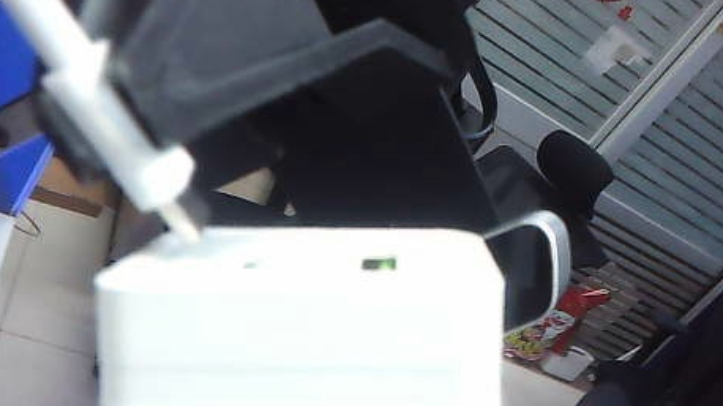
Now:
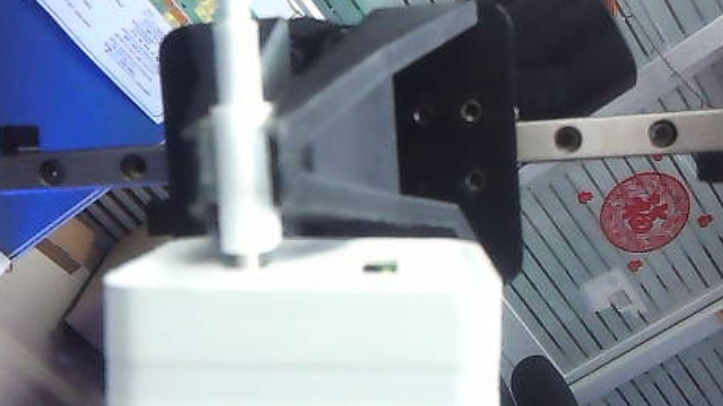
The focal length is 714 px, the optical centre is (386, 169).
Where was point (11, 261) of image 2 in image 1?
[16, 218]
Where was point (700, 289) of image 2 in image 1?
[695, 13]
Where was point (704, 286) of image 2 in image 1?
[699, 8]
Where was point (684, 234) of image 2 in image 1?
out of view
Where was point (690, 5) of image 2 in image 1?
out of view
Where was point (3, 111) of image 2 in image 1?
out of view
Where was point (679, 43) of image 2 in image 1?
out of view
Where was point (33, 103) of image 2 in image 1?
out of view
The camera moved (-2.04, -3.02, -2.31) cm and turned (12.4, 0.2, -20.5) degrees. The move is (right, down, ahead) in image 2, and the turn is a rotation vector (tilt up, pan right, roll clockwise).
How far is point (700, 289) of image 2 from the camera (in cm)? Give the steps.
Same point in image 1: (695, 13)
Lens distortion: small
Corrected for the turn = (695, 13) rotated by (-12.4, -0.2, 20.5) degrees = (698, 283)
Shift in y = 283 − 289 = -6 px, too small to triangulate
Estimated depth ≈ 295.5 cm
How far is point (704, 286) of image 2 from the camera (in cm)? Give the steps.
Same point in image 1: (699, 8)
Lens distortion: small
Corrected for the turn = (699, 8) rotated by (-12.4, -0.2, 20.5) degrees = (703, 279)
Shift in y = 279 − 286 = -7 px, too small to triangulate
Estimated depth ≈ 295.1 cm
